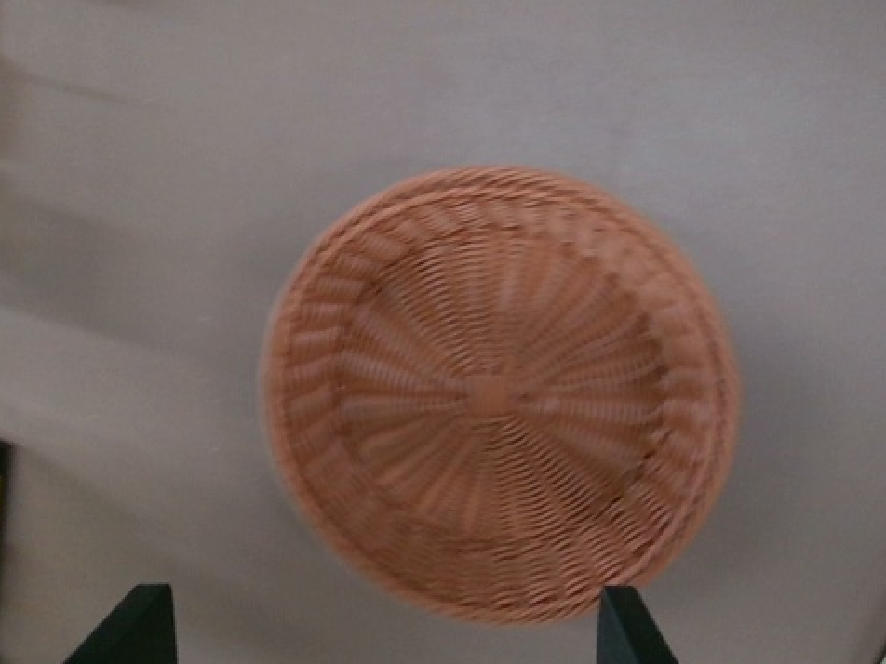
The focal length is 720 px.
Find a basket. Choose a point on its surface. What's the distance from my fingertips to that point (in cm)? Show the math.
Where the fingertips would meet: pixel (392, 596), depth ≈ 16.3 cm
Basket: pixel (501, 382), depth ≈ 48.0 cm
Ahead = object depth - fingertip depth = 48.0 - 16.3 = 31.7 cm
Right of the fingertips ≈ 4.9 cm
Down from the fingertips ≈ -4.1 cm
Distance = sqrt(ahead^2 + right^2 + down^2) = sqrt(31.7^2 + 4.9^2 + (-4.1)^2) = 32.3 cm
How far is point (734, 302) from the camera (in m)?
0.454
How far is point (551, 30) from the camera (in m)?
0.440
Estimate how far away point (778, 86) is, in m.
0.423
